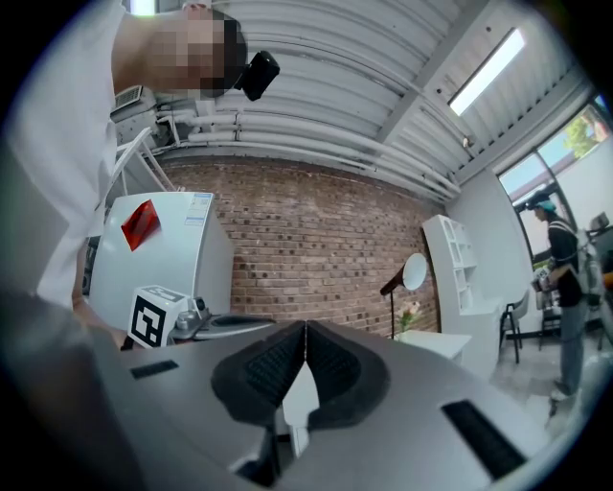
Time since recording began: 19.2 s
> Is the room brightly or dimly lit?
The room is brightly lit, with daylight from the windows and a ceiling light.
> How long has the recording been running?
The recording has been running for 19.2 s.
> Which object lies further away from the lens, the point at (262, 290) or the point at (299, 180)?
the point at (299, 180)
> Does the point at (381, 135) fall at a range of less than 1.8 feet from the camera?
no
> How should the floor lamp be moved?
Hold it by the pole and keep it upright.
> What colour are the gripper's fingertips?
The gripper's fingertips are black.
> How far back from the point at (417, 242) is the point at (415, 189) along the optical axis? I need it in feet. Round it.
1 foot
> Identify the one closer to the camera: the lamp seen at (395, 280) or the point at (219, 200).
the lamp seen at (395, 280)
